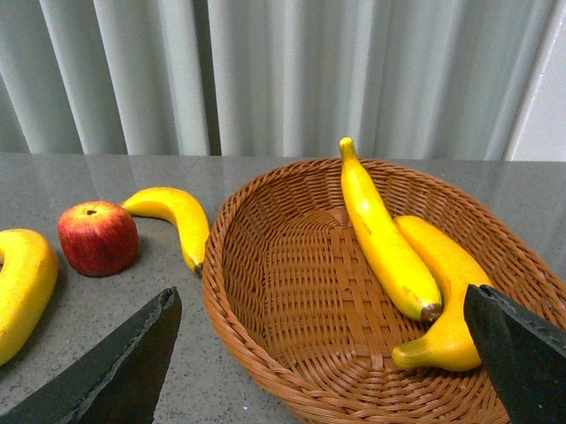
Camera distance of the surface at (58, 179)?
About 55.2 cm from the camera.

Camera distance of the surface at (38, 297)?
About 28.7 cm from the camera.

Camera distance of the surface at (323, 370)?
About 24.7 cm from the camera.

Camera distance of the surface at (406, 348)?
About 23.7 cm from the camera.

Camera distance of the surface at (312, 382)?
About 23.9 cm from the camera.

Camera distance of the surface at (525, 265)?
About 26.8 cm from the camera.

